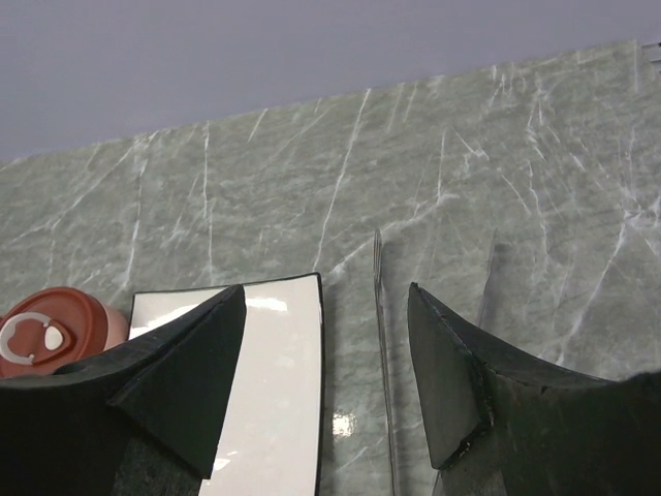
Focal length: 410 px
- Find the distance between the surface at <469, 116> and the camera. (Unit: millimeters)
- ~485 mm
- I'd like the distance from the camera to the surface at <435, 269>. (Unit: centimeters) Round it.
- ~40 cm
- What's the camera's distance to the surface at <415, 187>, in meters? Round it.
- ~0.45 m
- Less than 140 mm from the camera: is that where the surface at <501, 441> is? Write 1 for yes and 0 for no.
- 1
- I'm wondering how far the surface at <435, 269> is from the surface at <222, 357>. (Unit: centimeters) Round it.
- ~31 cm
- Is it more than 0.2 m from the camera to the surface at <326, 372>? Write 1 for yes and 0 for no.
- 1
